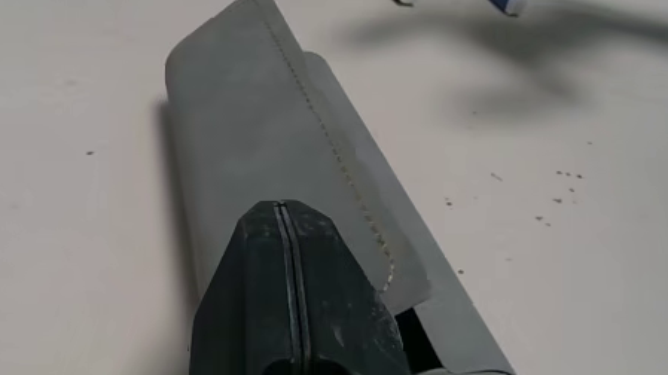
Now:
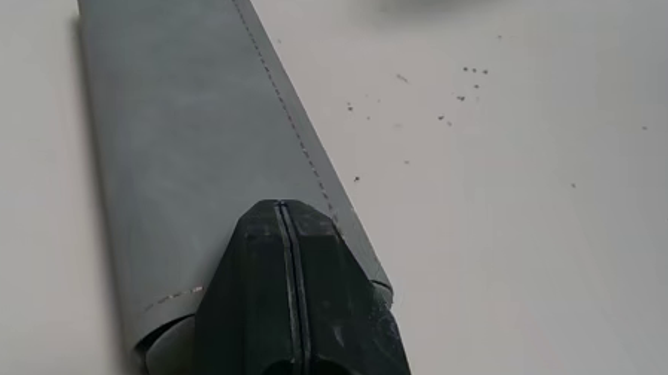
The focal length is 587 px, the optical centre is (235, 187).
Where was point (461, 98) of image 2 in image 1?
[557, 201]
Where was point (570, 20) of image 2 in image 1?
[658, 131]
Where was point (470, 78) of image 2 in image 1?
[565, 181]
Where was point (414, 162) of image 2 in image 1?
[514, 260]
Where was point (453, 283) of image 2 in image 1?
out of view
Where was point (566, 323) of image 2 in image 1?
out of view
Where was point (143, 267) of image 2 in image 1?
hidden
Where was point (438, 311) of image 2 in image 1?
out of view
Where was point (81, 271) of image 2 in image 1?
hidden
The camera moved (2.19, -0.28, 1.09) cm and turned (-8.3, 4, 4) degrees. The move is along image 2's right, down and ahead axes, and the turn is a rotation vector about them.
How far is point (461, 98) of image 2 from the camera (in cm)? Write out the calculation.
Match in image 1: (557, 201)
Lens distortion: small
Corrected for the turn = (557, 201) rotated by (8.3, -4, -4) degrees = (506, 96)
Shift in x = 506 - 461 = 45 px
Pixels from centre = 506 - 235 = 271 px
Depth = (focal length * move right - pixels from centre * move ahead) / shift = (587 * 2.19 - 271 * 1.09) / 45 = (1285.53 - 295.39) / 45 = 990.14 / 45 = 22.0 cm
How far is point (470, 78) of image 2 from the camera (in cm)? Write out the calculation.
Match in image 1: (565, 181)
Lens distortion: small
Corrected for the turn = (565, 181) rotated by (8.3, -4, -4) degrees = (513, 76)
Shift in x = 513 - 470 = 43 px
Pixels from centre = 513 - 235 = 278 px
Depth = (focal length * move right - pixels from centre * move ahead) / shift = (587 * 2.19 - 278 * 1.09) / 43 = (1285.53 - 303.02) / 43 = 982.51 / 43 = 22.8 cm
